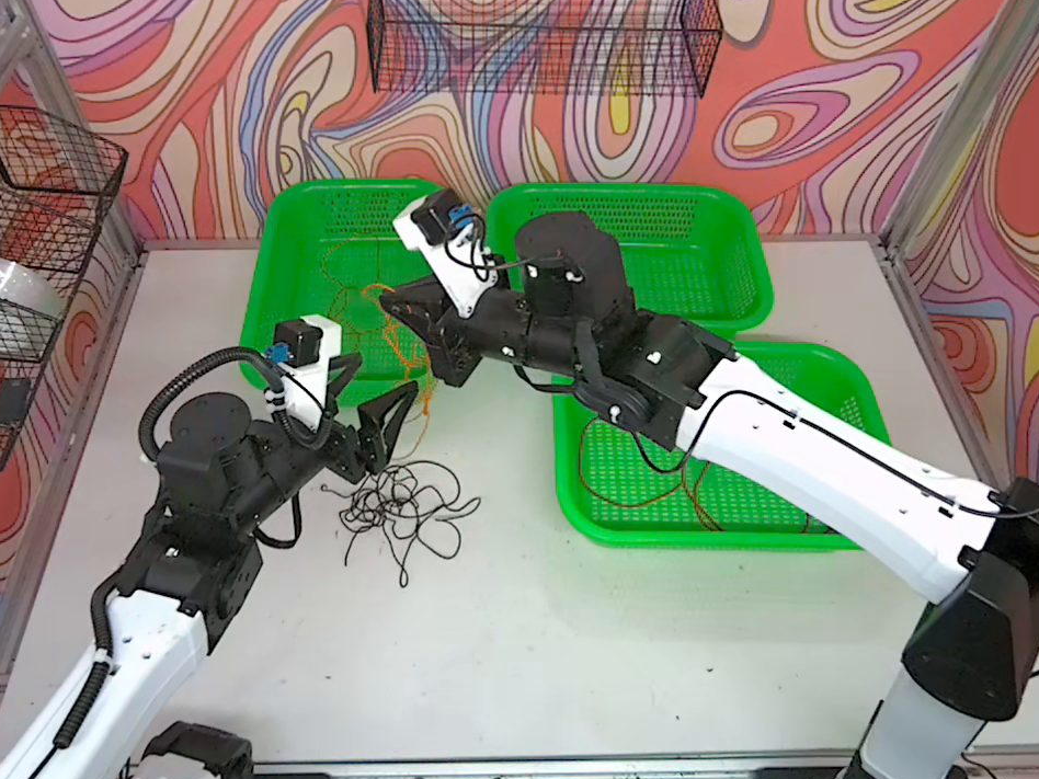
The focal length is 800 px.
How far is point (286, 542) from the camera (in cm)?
65.9
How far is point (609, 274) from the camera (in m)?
0.538
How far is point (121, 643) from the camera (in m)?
0.512
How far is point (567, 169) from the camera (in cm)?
119.2
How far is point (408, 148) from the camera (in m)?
1.159
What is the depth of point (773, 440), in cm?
49.9
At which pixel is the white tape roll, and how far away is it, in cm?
(16, 301), 71.5 cm
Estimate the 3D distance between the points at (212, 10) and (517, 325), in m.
0.657
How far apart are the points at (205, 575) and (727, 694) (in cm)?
55.6
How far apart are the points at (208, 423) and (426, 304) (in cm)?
18.6
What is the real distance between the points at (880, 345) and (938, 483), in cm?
72.0
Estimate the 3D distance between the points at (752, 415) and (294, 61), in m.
0.799
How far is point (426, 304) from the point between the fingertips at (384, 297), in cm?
7.4
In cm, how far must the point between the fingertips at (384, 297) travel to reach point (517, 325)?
14.9
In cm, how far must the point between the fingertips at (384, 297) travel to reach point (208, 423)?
18.9
